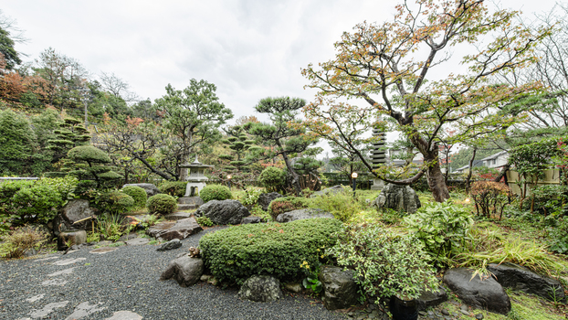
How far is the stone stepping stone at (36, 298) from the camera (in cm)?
203.1
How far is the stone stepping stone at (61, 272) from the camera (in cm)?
261.3
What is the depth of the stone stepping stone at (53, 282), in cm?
236.5
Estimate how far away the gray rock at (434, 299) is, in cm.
195.2
